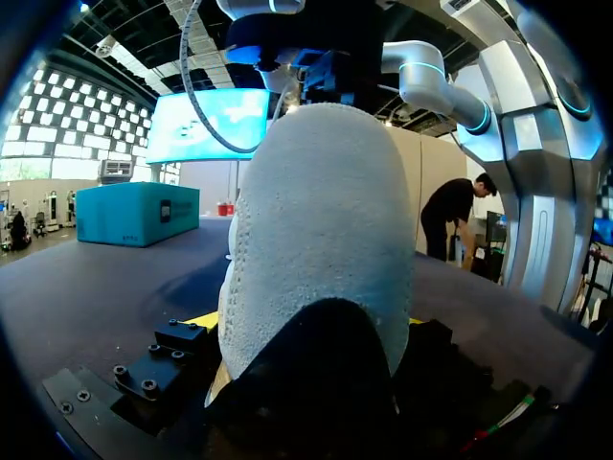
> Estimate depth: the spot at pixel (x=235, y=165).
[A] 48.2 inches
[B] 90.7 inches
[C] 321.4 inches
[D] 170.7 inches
[B]
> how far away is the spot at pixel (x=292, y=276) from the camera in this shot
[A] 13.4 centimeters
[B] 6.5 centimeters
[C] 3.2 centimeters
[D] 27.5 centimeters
[B]
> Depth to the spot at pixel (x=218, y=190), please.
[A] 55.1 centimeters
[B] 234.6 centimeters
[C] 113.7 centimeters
[B]
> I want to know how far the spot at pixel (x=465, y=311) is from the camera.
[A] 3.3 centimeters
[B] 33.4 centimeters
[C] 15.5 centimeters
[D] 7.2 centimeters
[C]
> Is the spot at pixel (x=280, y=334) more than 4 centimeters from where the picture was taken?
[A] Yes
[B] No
[A]
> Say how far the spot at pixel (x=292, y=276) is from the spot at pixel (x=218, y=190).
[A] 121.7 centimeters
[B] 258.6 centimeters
[B]
